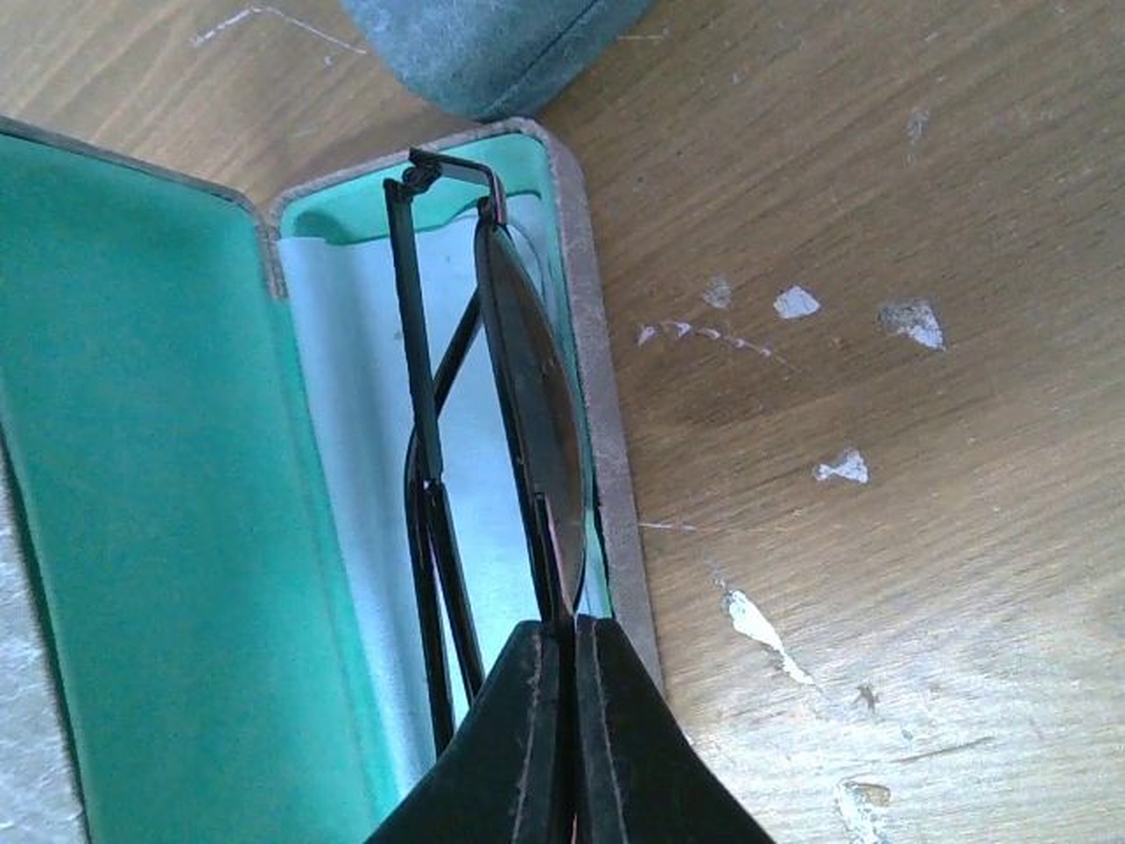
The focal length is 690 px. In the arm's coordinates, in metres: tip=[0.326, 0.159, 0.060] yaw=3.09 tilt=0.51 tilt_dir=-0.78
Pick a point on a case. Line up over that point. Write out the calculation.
Case: pixel (208, 605)
Spot straight below the gripper: (645, 572)
Error right in the image ≈ -0.062 m
Error up in the image ≈ 0.001 m
Image right, in the arm's axes = (cos(yaw), sin(yaw)) = (cos(3.09), sin(3.09)) = (-0.999, 0.052)
Image up, in the arm's axes = (-sin(yaw), cos(yaw)) = (-0.052, -0.999)
Move = error right × image right + error up × image up = -0.062 × (-0.999, 0.052) + 0.001 × (-0.052, -0.999) = (0.062, -0.004) m
Goal = tip + move = (0.326, 0.159) + (0.062, -0.004) = (0.388, 0.155) m
Distance to move = √(0.062² + (-0.004)²) = 0.062 m
Lined up already (within 0.02 m)? 0.062 ≥ 0.02, so no
